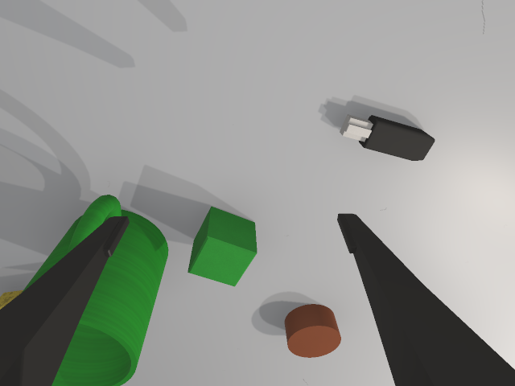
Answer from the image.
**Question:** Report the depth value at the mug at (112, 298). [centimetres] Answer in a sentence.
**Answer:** In this image, the depth of the mug at (112, 298) is roughly 16.2 centimetres.

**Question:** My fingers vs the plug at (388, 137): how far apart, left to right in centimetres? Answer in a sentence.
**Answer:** The sideways correction needed to align the end effector with the plug at (388, 137) is 9.0 centimetres right.

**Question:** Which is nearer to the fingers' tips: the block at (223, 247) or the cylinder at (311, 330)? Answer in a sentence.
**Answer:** The jaws are nearer to one of the block at (223, 247) and the cylinder at (311, 330), namely the block.

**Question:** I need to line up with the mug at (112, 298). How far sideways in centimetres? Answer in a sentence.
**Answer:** In the left-right direction, the mug at (112, 298) is displaced from the claw by 6.5 centimetres left.

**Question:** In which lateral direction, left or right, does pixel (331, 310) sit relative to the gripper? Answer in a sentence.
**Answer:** To line up with pixel (331, 310), the gripper must shift right.

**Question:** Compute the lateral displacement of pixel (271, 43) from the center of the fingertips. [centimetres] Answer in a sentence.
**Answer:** Lining my fingers up with pixel (271, 43) takes a sideways move of 2.0 centimetres right.

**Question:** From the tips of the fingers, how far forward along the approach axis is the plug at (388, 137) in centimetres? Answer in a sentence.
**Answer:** Ignoring sideways offset, the plug at (388, 137) is ahead of the fingertips along the tool axis by 5.7 centimetres.

